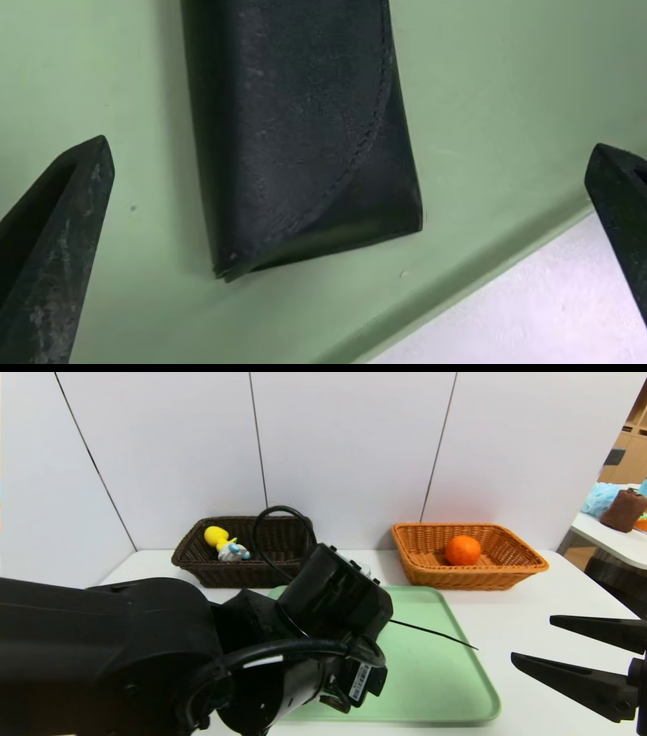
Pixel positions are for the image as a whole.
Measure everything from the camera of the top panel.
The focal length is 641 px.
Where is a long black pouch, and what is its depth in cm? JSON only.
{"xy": [288, 39], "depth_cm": 19.2}
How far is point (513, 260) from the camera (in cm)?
22.2
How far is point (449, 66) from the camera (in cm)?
23.1
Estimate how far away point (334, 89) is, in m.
0.194
